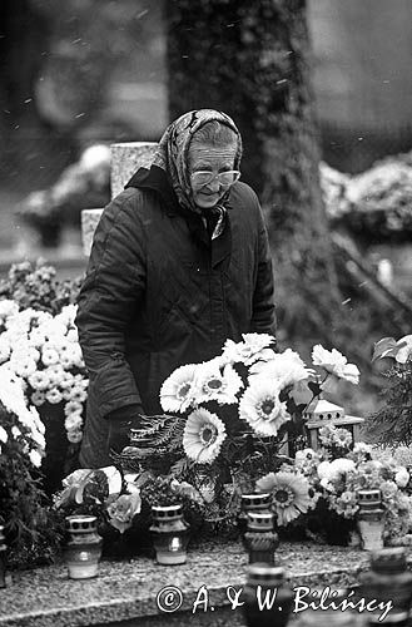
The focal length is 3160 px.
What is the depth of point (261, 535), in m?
8.020
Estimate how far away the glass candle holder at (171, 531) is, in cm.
830.5
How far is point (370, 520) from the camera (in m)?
8.500
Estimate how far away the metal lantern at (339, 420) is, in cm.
943.0
